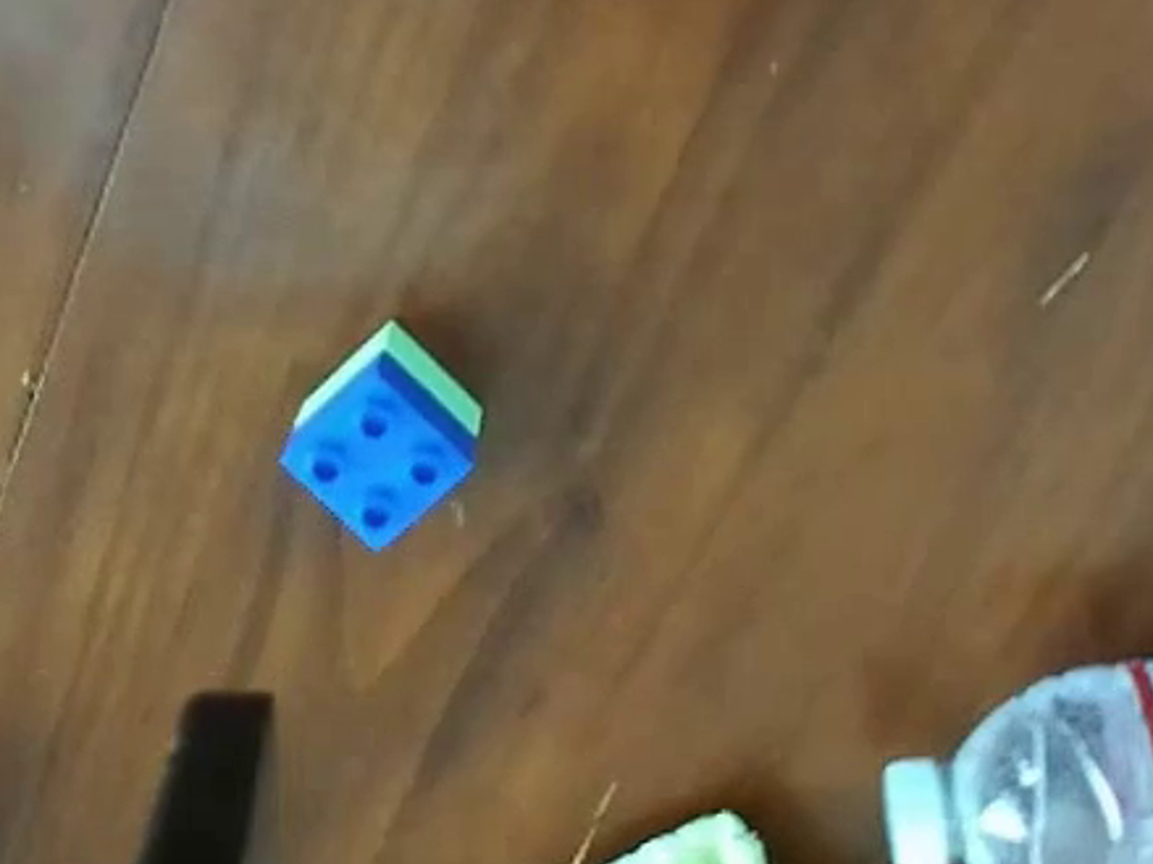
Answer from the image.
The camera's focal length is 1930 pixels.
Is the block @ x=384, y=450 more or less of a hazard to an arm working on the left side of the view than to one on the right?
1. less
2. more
2
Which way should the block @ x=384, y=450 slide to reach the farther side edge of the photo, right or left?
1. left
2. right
2
